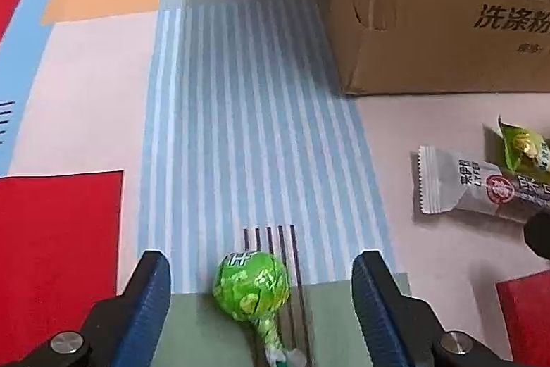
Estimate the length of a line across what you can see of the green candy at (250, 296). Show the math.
True span ≈ 2.4 cm
Edges: (212, 291), (286, 302)
Span in the image = √((286 − 212)² + (302 − 291)²) = 75 px
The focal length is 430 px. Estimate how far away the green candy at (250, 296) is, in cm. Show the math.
Depth = focal length × true span / span in the image = 430 × 2.4 / 75 = 13.8 cm
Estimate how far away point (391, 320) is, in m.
0.087
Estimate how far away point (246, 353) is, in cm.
14.0
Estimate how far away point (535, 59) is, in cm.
18.1
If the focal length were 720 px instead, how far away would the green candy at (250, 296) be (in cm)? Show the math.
Depth = focal length × true span / span in the image = 720 × 2.4 / 75 = 23.0 cm
